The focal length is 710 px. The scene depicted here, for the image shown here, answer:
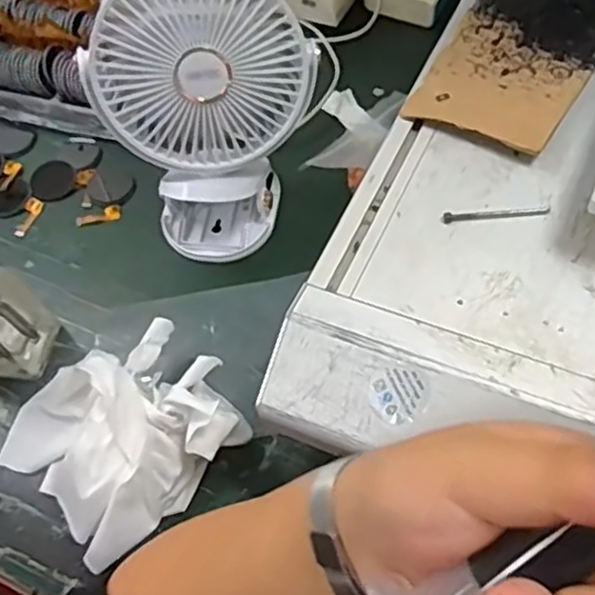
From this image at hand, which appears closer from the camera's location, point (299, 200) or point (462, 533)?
point (462, 533)

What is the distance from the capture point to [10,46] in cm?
69.0

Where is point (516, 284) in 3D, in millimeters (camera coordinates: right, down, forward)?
(117, -7, 368)

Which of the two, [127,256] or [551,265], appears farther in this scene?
[127,256]

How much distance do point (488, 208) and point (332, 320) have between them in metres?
0.112

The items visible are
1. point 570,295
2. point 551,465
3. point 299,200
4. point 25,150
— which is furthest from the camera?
point 25,150

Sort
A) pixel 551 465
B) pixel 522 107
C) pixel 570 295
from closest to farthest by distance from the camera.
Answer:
pixel 551 465 → pixel 570 295 → pixel 522 107

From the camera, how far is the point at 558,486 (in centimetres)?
17.4

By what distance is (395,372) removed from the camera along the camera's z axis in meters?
0.355

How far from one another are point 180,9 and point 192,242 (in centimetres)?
18.2

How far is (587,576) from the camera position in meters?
0.186

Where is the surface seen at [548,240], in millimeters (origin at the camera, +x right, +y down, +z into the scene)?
(138, -31, 380)

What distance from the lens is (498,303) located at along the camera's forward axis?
1.192ft

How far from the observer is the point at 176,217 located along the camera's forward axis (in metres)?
0.607

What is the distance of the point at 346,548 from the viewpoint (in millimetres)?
245

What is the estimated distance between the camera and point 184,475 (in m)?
0.477

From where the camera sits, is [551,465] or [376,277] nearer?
[551,465]

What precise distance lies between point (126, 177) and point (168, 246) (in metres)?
0.095

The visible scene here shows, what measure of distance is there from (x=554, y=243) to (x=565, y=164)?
0.202 feet

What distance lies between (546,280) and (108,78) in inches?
13.05

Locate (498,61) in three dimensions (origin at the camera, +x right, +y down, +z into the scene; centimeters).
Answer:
(13.0, -15.2, 45.1)

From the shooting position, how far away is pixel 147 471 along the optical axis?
44.7 centimetres

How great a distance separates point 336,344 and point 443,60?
216mm
